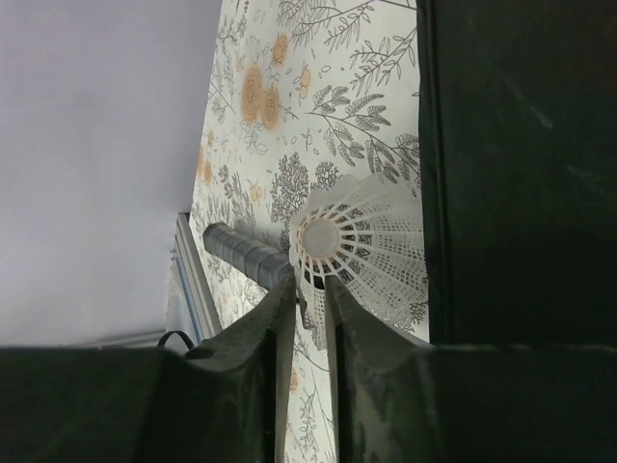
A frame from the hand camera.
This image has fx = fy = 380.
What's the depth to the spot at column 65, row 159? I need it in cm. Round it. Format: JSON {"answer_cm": 44}
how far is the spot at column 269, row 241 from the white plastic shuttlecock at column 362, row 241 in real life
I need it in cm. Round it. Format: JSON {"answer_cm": 13}
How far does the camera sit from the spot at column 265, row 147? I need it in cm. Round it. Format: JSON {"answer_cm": 28}
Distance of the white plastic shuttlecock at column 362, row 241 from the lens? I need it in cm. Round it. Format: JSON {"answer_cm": 16}
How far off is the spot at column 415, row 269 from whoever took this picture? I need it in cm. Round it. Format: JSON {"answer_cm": 15}
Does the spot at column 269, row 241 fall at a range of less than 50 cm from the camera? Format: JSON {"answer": true}
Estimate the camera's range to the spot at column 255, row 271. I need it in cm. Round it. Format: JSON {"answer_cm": 23}
